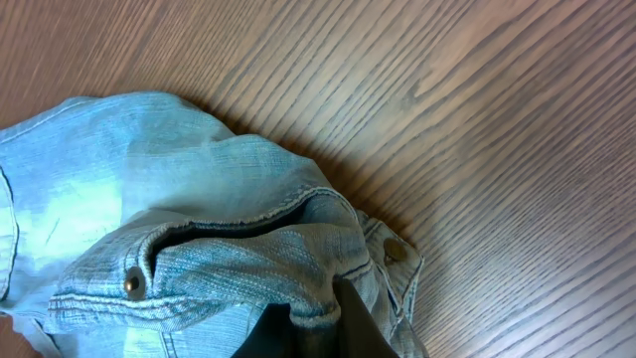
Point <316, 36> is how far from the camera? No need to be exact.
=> ~240 mm.
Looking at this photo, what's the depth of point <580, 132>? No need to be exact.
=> ~203 mm.
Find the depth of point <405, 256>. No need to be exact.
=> ~231 mm.
